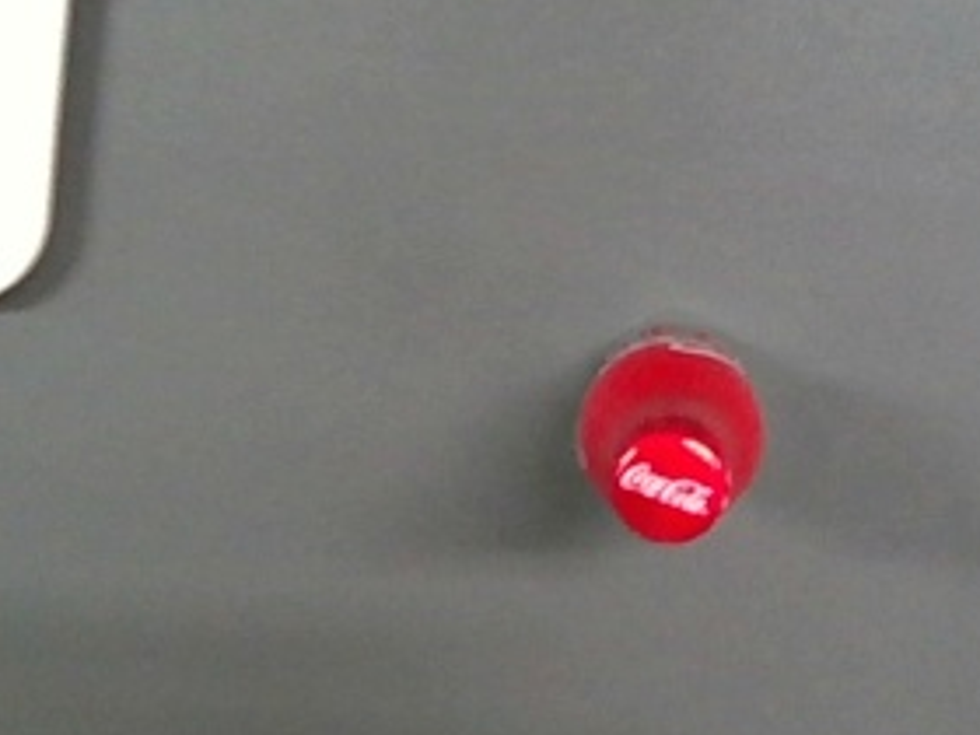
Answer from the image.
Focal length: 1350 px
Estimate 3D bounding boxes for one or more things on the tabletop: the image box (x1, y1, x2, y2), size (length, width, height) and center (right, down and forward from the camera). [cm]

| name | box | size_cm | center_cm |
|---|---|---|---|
| red coca-cola bottle | [578, 329, 766, 546] | [4.8, 4.5, 15.0] | [5.5, 1.3, 40.3] |

